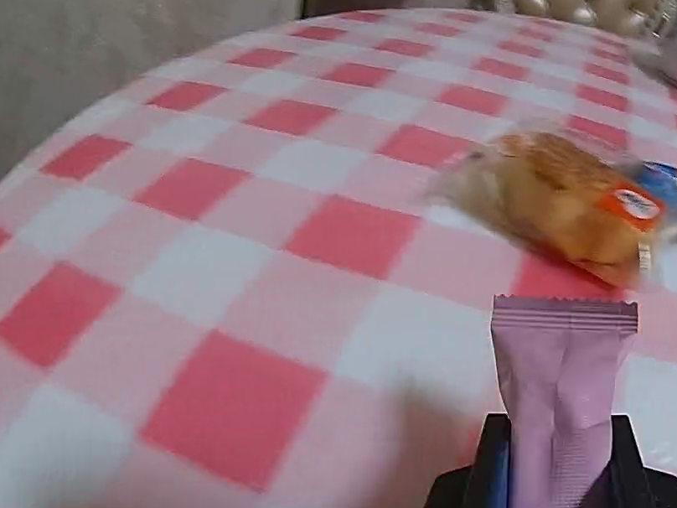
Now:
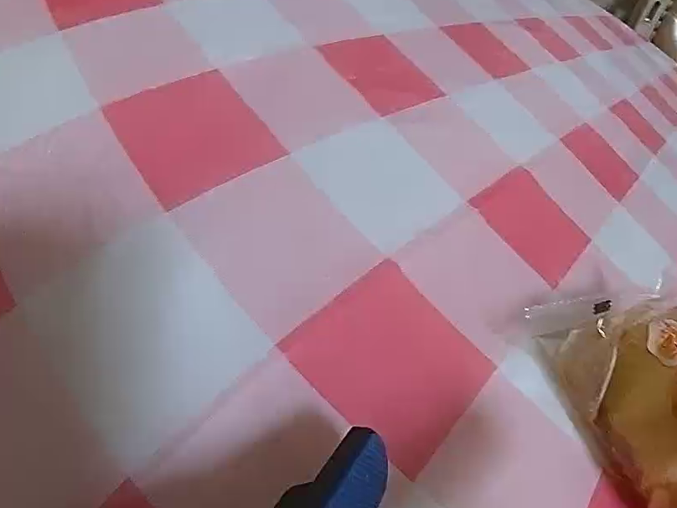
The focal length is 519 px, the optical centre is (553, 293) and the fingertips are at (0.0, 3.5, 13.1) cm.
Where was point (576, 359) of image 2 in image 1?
[475, 194]
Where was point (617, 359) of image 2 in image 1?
[496, 177]
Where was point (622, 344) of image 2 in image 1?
[496, 168]
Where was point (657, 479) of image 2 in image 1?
[554, 229]
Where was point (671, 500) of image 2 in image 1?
[579, 242]
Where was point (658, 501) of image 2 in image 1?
[569, 246]
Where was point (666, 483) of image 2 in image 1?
[562, 228]
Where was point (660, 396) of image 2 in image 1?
[527, 177]
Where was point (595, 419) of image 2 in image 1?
[505, 220]
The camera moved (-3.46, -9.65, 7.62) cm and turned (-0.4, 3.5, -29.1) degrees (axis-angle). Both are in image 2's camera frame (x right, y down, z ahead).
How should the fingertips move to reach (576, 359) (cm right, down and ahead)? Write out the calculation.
Match in image 1: (475, 194)
Lens distortion: small
Corrected for the turn = (475, 194) rotated by (0.4, -3.5, 29.1) degrees = (503, 156)
Parallax in y = 156 − 359 = -203 px
Pixels from centre = 156 − 293 = -137 px
Depth = (focal length × move down − pixels from centre × move ahead) / parallax = (519 × (-9.65) − (-137) × 7.62) / (-203) = (-5008.35 − (-1043.94)) / (-203) = -3964.41 / (-203) = 19.5 cm
Right of the camera = (x − centre x) × depth / focal length = (576 − 553) × 19.5 / 519 = 0.9 cm
Down from the camera = (y − centre y) × depth / focal length = (359 − 293) × 19.5 / 519 = 2.5 cm
Offset = (right, down, depth) − fingertips = (0.9, 2.5, 19.5) − (0.0, 3.5, 13.1) = (0.9, -1.0, 6.4) cm
Would closing now pinch that exact spot? no
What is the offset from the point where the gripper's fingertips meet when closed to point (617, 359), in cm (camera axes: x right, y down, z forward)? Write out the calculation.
Match in image 1: (496, 177)
Lens distortion: small
Corrected for the turn = (496, 177) rotated by (0.4, -3.5, 29.1) degrees = (530, 152)
Parallax in y = 152 − 359 = -207 px
Pixels from centre = 152 − 293 = -141 px
Depth = (focal length × move down − pixels from centre × move ahead) / parallax = (519 × (-9.65) − (-141) × 7.62) / (-207) = (-5008.35 − (-1074.42)) / (-207) = -3933.93 / (-207) = 19.0 cm
Right of the camera = (x − centre x) × depth / focal length = (617 − 553) × 19.0 / 519 = 2.3 cm
Down from the camera = (y − centre y) × depth / focal length = (359 − 293) × 19.0 / 519 = 2.4 cm
Offset = (right, down, depth) − fingertips = (2.3, 2.4, 19.0) − (0.0, 3.5, 13.1) = (2.3, -1.1, 5.9) cm
Would closing now pinch that exact spot? no
